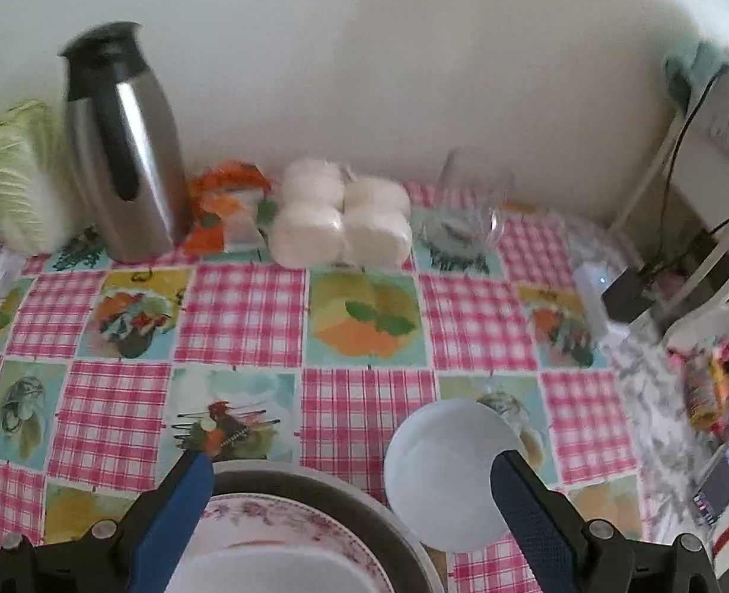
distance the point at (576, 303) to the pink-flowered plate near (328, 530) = 41 cm
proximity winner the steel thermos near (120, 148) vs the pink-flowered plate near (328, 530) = the pink-flowered plate
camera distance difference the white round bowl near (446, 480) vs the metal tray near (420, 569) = 7 cm
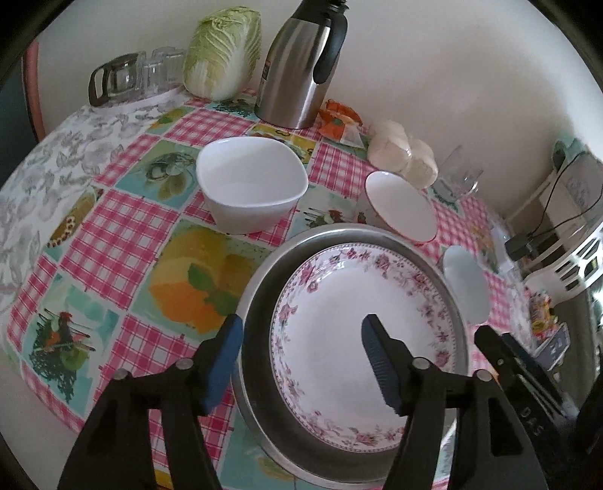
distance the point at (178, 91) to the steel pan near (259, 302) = 52 cm
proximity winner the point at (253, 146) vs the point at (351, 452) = the point at (351, 452)
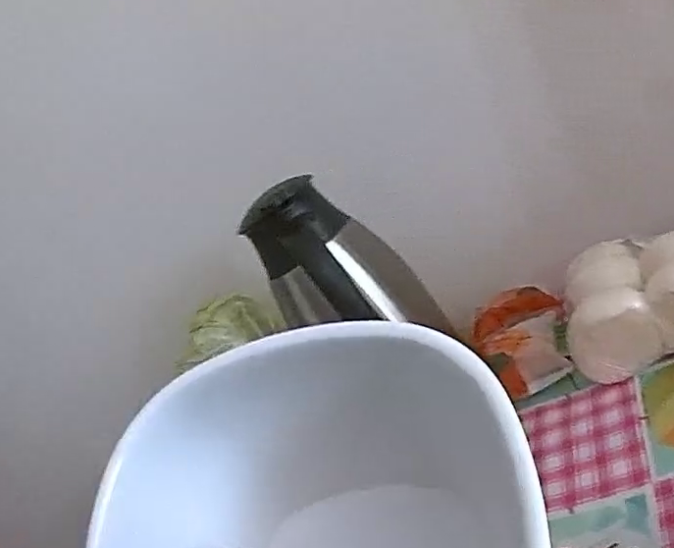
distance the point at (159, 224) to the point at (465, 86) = 41 cm
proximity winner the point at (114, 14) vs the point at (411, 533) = the point at (411, 533)
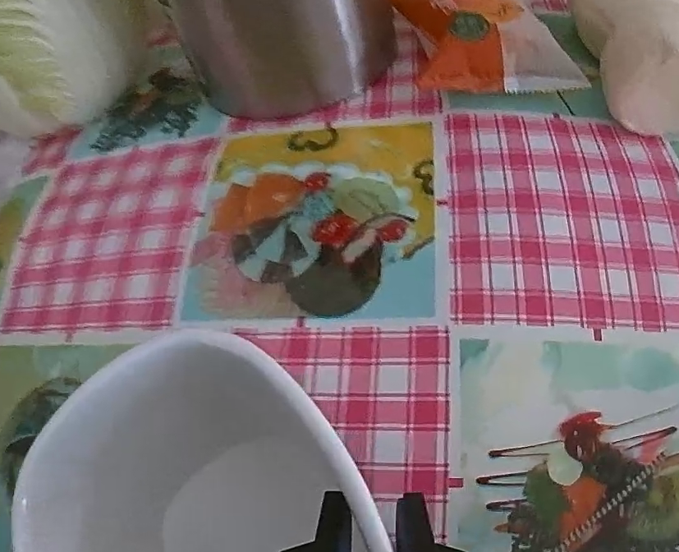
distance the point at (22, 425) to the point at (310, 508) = 16 cm
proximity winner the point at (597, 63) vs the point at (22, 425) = the point at (22, 425)
